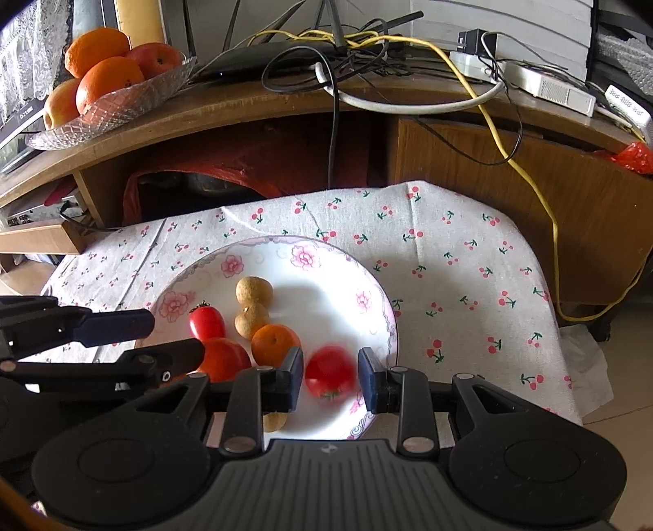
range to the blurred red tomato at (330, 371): 17.0cm
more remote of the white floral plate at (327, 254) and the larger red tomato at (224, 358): the white floral plate
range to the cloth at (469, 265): 24.2cm
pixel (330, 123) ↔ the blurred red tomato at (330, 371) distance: 38.4cm
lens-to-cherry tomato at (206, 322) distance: 20.2cm
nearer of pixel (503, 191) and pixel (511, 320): pixel (511, 320)
